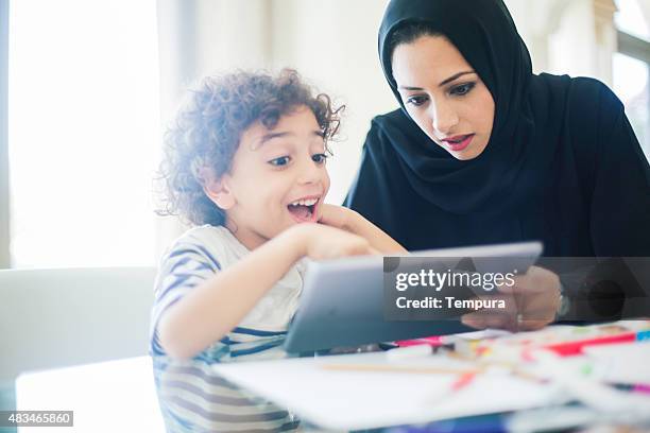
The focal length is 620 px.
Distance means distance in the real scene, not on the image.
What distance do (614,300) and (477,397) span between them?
0.54 metres

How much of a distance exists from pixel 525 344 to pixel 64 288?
2.11ft

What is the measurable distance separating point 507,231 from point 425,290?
0.36 meters

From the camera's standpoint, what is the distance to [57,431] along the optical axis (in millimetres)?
713

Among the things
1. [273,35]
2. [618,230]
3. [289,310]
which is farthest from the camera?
[273,35]

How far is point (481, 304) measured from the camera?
2.13ft

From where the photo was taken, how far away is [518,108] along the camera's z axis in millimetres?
966

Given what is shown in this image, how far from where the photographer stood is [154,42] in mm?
1880

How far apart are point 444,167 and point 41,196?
1190mm

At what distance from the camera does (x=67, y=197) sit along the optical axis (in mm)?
1743

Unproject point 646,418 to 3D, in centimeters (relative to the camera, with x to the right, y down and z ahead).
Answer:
(18, 12, 36)

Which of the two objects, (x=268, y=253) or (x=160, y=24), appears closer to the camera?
(x=268, y=253)

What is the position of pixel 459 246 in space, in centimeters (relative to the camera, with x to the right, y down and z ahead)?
(22, 5, 100)

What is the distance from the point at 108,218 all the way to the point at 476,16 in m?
1.27

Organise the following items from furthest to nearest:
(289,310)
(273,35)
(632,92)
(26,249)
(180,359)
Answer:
(273,35)
(26,249)
(632,92)
(289,310)
(180,359)

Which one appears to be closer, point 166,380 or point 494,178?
point 166,380

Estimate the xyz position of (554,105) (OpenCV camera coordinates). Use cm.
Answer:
(36, -17, 97)

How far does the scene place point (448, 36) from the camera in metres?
0.88

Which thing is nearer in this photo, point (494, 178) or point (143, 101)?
point (494, 178)

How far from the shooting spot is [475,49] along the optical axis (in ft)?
2.94

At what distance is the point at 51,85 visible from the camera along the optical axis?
1.73m

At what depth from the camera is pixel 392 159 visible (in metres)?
1.09

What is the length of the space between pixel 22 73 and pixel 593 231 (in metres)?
1.48
